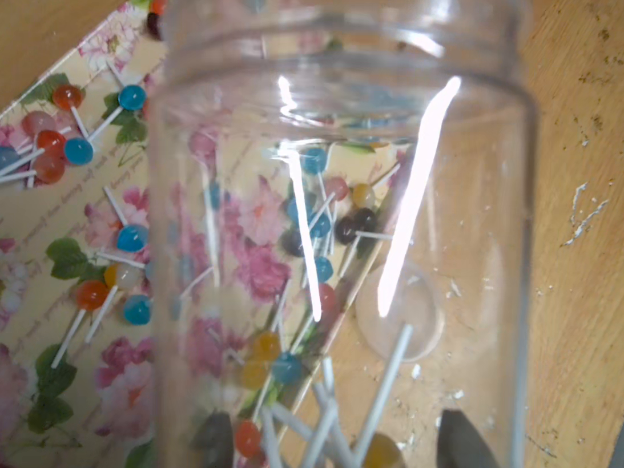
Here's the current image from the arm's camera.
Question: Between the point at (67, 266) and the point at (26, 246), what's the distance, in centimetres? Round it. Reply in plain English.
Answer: From the point at (67, 266) to the point at (26, 246) it is 2cm.

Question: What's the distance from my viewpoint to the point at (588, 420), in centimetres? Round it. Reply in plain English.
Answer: The point at (588, 420) sits 23cm from the camera.

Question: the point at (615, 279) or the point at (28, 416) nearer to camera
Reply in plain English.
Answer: Between the point at (28, 416) and the point at (615, 279), the nearer to the camera turns out to be the point at (28, 416).

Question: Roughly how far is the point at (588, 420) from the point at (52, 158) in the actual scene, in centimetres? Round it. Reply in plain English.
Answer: The real-world distance between the point at (588, 420) and the point at (52, 158) is approximately 35cm.

